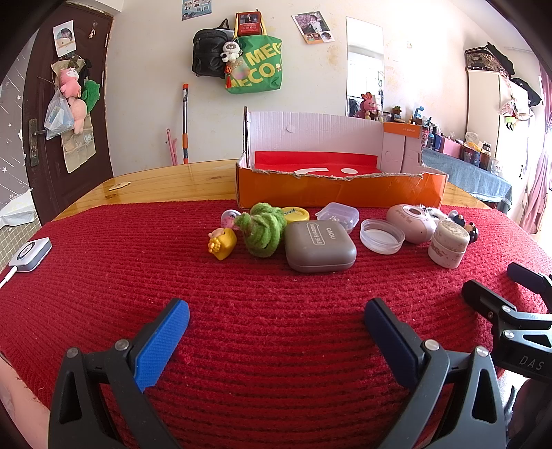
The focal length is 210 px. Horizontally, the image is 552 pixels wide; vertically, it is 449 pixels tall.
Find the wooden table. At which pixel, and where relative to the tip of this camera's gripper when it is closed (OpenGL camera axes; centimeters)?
[166,180], offset (-22.2, 14.7, -24.8)

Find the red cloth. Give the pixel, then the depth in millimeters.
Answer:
(262, 311), 112 millimeters

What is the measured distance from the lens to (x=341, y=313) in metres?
0.108

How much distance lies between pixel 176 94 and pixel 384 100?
1214 mm

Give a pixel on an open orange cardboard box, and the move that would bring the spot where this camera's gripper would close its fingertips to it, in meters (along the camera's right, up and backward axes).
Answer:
[338,190], offset (0.063, 0.080, -0.072)

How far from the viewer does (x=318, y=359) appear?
85mm

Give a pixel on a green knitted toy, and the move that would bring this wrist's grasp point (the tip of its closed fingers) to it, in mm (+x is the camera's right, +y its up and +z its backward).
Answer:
[264,230], offset (-7, 38, -11)

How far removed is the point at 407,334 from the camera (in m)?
0.067

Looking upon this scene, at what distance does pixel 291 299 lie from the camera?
119 millimetres

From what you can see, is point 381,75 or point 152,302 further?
point 381,75

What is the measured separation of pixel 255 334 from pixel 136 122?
1.360 meters

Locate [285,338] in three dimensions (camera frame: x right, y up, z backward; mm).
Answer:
(5, -51, -96)

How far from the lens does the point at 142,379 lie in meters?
0.051

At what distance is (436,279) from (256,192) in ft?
0.603

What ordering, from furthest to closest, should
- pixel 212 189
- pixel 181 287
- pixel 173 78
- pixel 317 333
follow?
pixel 173 78
pixel 212 189
pixel 181 287
pixel 317 333

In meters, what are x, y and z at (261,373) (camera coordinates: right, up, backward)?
(-0.006, -0.061, -0.080)

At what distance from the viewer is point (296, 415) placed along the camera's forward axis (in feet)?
0.201

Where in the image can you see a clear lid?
[382,236]

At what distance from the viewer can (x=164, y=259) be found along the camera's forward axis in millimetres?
153

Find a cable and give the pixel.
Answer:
[8,276]

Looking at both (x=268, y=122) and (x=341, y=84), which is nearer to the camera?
(x=268, y=122)

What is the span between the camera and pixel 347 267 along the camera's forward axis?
0.132 m

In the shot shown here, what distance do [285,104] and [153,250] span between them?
3.693ft
